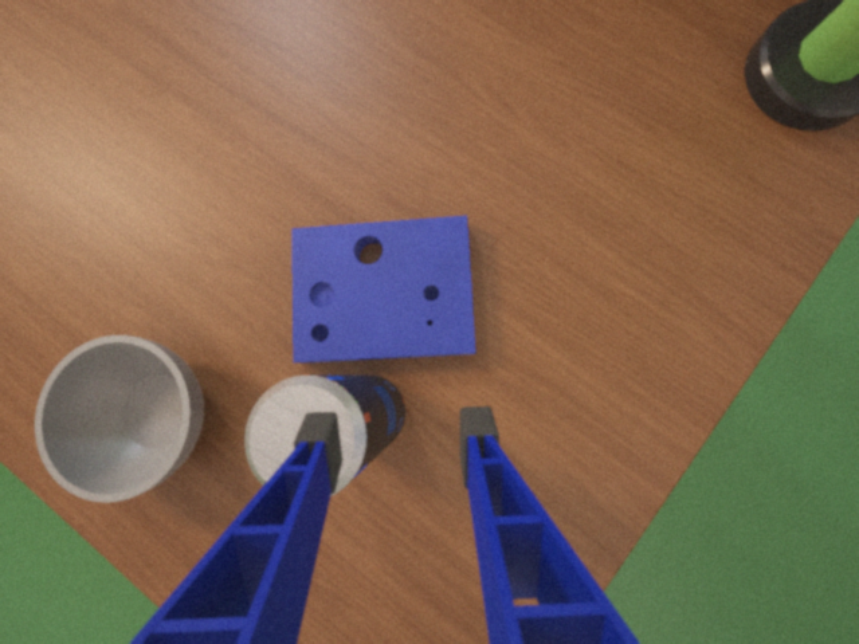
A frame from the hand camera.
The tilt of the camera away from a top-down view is 8 deg.
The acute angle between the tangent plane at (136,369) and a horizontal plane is 43 deg.
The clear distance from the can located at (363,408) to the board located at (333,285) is 1.1 cm.
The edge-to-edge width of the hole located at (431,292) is 1.1 cm.
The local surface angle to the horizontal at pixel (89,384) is 62 deg.
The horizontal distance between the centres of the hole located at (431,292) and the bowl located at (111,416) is 22.2 cm.
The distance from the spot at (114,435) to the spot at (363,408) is 24.2 cm.
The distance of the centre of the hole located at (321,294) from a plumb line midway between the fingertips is 11.0 cm.
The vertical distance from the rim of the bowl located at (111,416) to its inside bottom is 4.1 cm.
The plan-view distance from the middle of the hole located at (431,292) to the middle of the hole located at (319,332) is 8.3 cm.
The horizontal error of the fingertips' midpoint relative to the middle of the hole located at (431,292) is 7.5 cm.
